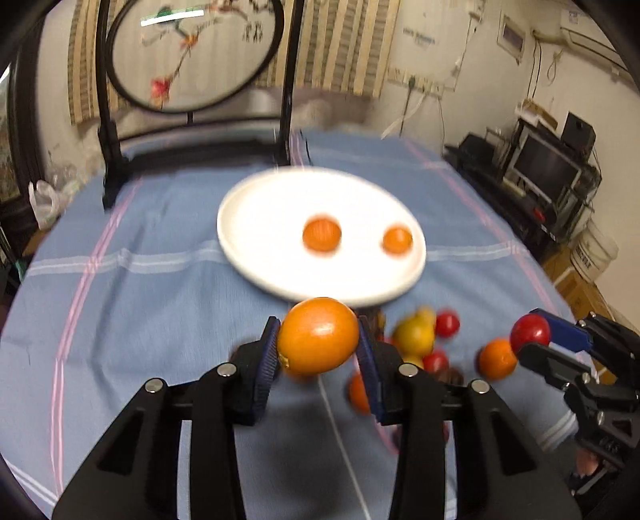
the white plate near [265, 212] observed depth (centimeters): 32.3
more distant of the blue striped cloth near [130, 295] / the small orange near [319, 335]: blue striped cloth
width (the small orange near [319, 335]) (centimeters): 3.6
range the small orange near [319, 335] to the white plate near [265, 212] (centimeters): 25.6
